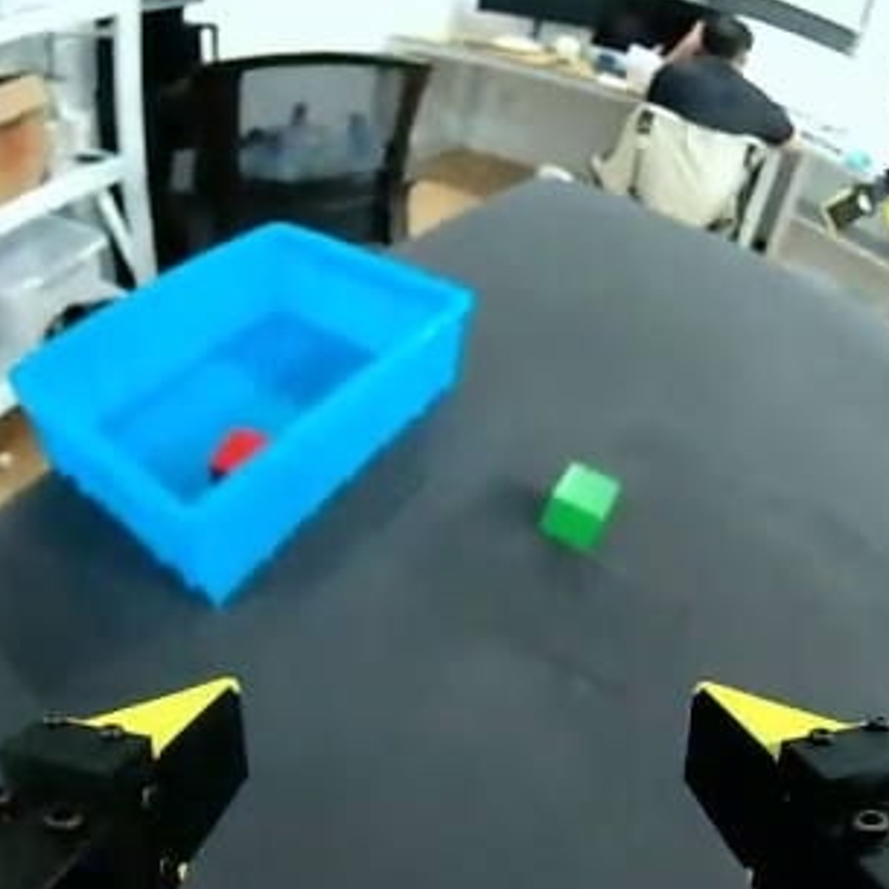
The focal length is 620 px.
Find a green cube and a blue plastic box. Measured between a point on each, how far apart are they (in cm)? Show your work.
Green cube: pixel (578, 508), depth ≈ 31.2 cm
Blue plastic box: pixel (301, 336), depth ≈ 42.4 cm
Offset in the image plane ≈ 21.0 cm
Depth offset = 42.4 − 31.2 = 11.2 cm
Distance = √(offset in the image plane² + depth offset²) = √(21.0² + 11.2²) = 23.8 cm
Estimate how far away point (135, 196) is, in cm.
121.7
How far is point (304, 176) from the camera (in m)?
1.085
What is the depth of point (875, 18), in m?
1.884
